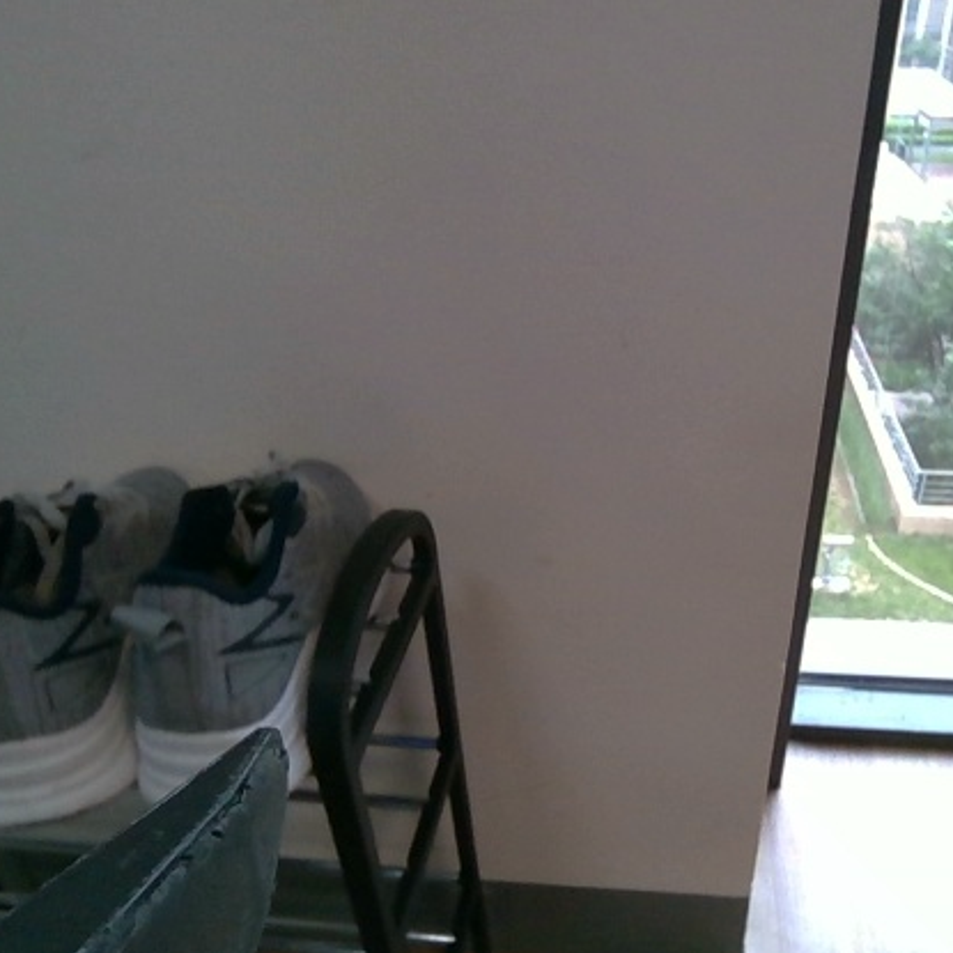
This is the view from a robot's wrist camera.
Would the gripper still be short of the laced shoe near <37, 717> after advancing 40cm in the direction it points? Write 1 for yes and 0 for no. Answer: 0
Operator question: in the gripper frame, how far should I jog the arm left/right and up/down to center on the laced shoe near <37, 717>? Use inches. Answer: You'd move 10.3in to the left and 7.9in down.
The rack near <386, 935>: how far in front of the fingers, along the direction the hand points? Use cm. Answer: 20.9cm forward.
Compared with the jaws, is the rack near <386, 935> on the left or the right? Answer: That's left.
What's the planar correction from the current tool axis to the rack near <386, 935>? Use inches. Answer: The gripper should go 4.2in to the left and 12.0in down.
